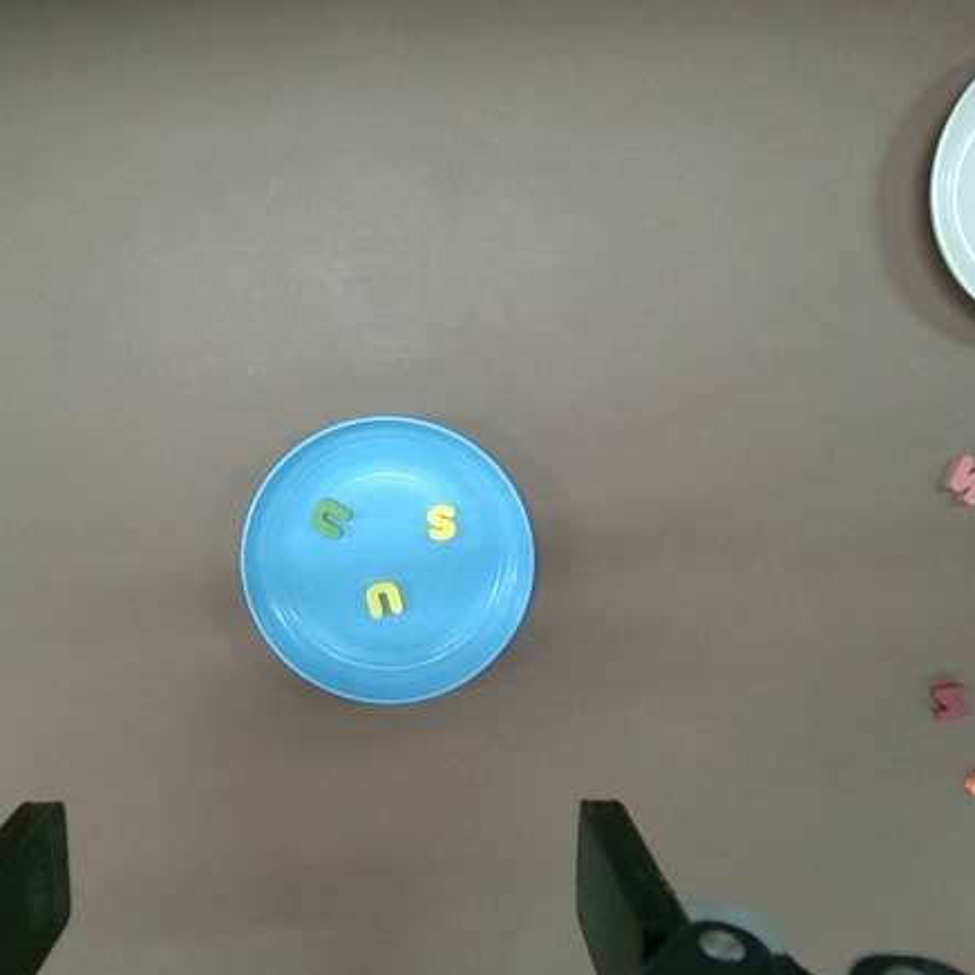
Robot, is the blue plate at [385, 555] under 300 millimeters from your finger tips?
No.

